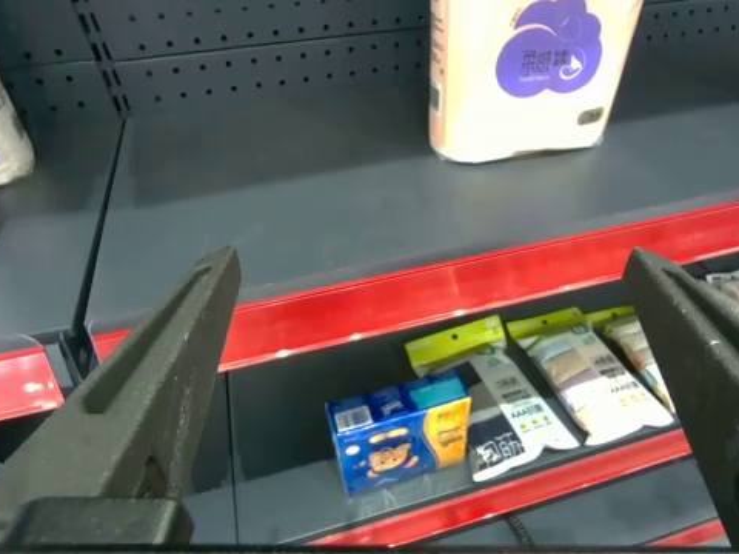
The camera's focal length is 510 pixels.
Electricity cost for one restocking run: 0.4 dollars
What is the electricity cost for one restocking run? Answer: 0.4 dollars
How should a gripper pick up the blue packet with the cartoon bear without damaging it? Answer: Grip its sides gently, without crushing it.
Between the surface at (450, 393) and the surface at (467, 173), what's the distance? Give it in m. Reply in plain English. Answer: 0.274 m
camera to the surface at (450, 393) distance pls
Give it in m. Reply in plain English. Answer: Around 0.577 m.
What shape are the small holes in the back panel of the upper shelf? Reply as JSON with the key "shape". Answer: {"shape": "round"}
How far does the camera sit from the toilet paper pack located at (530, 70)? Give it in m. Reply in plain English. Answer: I'd say 0.378 m.
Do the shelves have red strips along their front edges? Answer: Yes, the shelves have red front edges.
